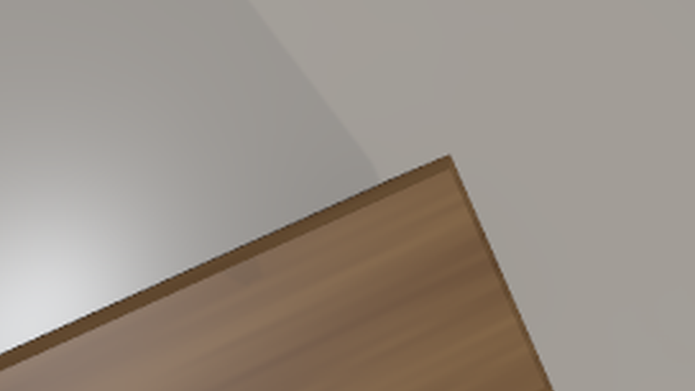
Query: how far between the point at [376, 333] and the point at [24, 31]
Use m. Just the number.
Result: 0.056
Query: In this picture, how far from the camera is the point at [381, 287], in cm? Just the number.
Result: 13.0
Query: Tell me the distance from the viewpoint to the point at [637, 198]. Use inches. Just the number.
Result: 6.5
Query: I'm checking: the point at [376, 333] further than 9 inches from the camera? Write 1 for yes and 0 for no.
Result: 0
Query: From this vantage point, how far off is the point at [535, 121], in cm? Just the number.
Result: 16.2
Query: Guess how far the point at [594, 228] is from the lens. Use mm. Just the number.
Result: 163
